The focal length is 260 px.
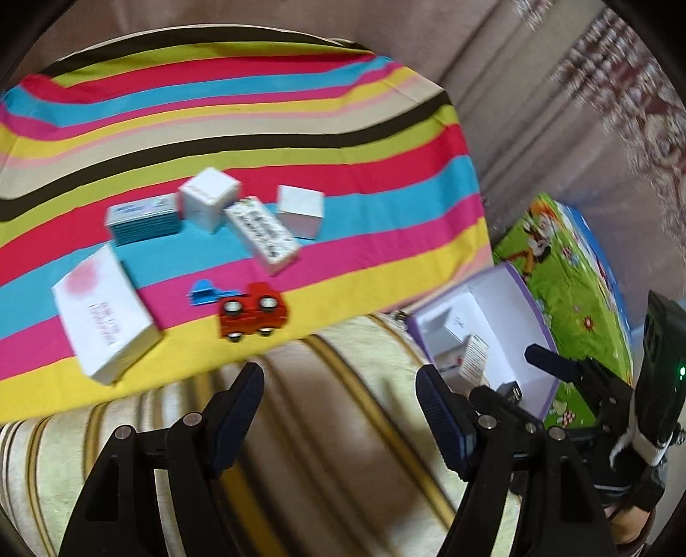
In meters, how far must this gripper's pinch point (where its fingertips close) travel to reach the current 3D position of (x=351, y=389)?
0.03

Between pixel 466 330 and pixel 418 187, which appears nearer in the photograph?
pixel 466 330

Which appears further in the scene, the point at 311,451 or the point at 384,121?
the point at 384,121

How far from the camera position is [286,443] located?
11.8 centimetres

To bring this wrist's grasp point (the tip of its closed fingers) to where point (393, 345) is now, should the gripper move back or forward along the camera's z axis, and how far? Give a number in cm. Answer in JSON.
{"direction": "forward", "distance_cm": 6.7}

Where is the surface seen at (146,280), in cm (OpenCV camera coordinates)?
(-16.6, -1.2, 18.4)

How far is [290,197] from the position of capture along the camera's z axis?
0.783 feet

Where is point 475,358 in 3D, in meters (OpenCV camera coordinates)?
(0.174, 0.082, 0.298)

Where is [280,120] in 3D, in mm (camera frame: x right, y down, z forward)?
(-99, -296, 368)

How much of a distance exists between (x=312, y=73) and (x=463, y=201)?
452mm

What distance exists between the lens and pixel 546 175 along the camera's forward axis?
68.4 centimetres

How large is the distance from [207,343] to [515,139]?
1.12m

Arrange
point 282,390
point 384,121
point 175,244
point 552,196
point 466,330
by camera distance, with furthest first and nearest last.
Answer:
point 552,196
point 384,121
point 466,330
point 175,244
point 282,390

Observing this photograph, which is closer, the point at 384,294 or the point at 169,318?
the point at 169,318

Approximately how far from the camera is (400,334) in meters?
0.22

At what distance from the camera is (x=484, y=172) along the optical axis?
87.5 cm

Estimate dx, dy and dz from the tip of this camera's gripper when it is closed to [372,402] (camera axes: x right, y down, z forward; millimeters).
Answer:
(20, 29, 15)

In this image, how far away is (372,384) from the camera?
0.514 feet

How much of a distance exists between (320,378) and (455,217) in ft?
0.98

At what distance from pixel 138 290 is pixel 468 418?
241 millimetres

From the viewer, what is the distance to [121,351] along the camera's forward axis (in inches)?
5.04

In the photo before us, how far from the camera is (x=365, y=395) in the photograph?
0.15 m

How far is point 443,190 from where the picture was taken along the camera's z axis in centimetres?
35.2

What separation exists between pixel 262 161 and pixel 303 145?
0.276ft

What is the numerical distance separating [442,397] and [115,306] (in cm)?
20.1

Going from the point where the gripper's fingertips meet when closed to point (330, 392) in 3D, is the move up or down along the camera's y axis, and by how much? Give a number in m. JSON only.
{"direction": "down", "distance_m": 0.023}

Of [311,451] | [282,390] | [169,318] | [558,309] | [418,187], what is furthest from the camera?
[558,309]
